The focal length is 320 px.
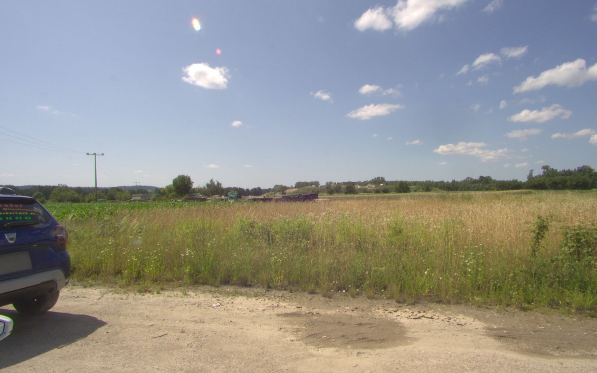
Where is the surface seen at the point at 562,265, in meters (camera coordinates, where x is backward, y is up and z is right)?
(-4.80, -1.13, 3.94)

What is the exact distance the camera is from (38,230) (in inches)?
151

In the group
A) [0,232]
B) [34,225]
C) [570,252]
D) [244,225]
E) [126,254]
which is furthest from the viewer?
[244,225]

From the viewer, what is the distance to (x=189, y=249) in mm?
6161

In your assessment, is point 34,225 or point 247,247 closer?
point 34,225

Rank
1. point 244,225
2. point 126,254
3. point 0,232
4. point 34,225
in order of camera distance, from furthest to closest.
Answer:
1. point 244,225
2. point 126,254
3. point 34,225
4. point 0,232

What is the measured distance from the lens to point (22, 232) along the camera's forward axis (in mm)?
3648

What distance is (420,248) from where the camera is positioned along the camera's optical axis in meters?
5.56

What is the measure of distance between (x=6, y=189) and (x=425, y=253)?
22.1 feet

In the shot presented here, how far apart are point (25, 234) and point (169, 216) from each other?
9.05 meters

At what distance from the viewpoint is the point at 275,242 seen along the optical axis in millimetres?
7795

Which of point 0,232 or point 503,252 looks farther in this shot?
point 503,252

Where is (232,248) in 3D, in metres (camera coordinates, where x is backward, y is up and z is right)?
(-7.26, -1.35, -1.49)

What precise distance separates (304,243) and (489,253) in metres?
3.32

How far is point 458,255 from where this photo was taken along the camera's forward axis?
19.0 feet

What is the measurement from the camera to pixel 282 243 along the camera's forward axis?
656 cm

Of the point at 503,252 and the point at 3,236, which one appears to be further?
the point at 503,252

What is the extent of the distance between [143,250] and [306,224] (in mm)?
3340

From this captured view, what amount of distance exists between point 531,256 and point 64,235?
6.58 m

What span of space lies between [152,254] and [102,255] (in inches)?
41.2

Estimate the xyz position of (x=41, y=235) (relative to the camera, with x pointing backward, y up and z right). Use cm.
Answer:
(-388, -56, -306)

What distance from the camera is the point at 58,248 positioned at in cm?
412

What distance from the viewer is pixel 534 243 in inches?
186
